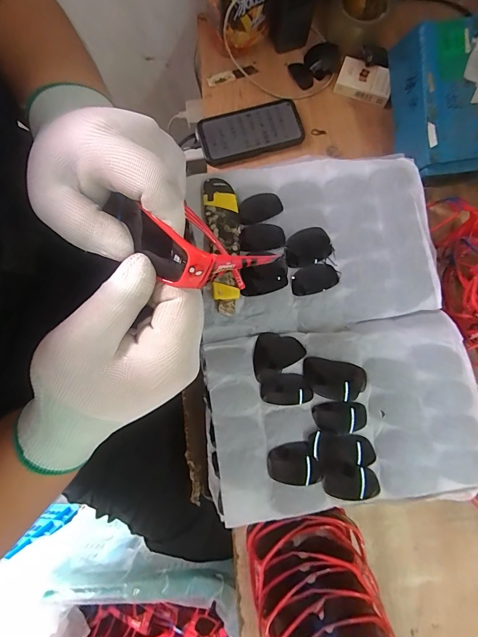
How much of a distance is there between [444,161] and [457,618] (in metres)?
0.581

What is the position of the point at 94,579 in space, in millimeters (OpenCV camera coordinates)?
(-203, 359, 520)

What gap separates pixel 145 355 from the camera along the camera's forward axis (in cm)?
18.9

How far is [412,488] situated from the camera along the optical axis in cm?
37.8

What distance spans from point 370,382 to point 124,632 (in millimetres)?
673

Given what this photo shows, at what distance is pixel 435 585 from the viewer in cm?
48.4

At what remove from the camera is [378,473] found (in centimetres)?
38.0

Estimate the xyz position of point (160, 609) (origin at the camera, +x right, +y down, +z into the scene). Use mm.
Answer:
(-136, 490, 643)

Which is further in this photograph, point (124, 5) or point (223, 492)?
point (124, 5)

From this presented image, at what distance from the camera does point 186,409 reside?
18.04 inches

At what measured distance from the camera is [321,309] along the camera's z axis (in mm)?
410

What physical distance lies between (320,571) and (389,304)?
0.310 m

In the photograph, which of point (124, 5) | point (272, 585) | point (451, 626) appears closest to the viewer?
point (272, 585)

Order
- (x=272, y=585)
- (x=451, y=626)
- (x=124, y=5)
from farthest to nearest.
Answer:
(x=124, y=5), (x=451, y=626), (x=272, y=585)

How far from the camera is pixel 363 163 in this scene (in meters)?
0.422

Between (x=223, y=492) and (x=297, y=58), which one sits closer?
(x=223, y=492)

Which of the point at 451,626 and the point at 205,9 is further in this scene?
the point at 205,9

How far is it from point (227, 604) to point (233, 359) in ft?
1.153

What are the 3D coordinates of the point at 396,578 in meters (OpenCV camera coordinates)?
(0.201, 0.328, 0.488)

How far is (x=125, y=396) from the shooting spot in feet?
0.623

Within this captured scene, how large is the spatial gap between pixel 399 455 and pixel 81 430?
322 mm

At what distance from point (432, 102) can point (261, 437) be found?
46.9cm

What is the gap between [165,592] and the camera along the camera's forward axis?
0.509 metres
